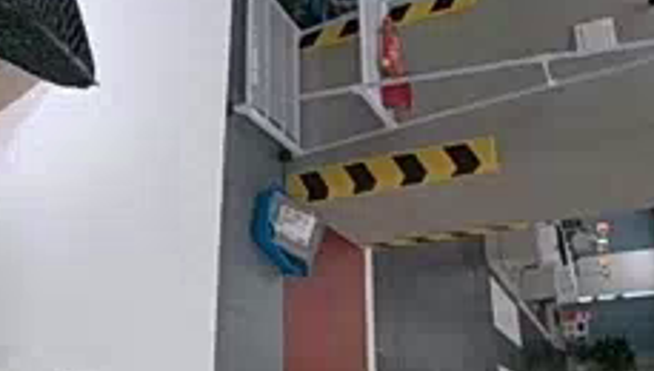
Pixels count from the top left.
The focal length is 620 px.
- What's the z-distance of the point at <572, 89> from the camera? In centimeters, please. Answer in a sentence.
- Along the camera's viewing axis, the point at <572, 89> is 204cm out.
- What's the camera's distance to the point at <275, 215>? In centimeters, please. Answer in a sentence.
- The point at <275, 215> sits 214cm from the camera.
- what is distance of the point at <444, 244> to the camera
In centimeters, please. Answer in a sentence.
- The z-distance from the camera to the point at <444, 244> is 490cm.
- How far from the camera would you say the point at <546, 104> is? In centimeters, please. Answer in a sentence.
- The picture puts the point at <546, 104> at a depth of 206cm.
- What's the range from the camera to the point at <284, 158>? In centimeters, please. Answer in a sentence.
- In this image, the depth of the point at <284, 158> is roughly 243cm.
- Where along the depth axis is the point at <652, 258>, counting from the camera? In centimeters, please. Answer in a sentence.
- Judging by eye, the point at <652, 258> is 1182cm from the camera.
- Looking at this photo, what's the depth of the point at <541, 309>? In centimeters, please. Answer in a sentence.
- Along the camera's viewing axis, the point at <541, 309> is 1052cm out.
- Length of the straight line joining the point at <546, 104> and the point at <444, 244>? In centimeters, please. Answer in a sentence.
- The Euclidean distance from the point at <546, 104> to the point at <444, 244> measures 294cm.
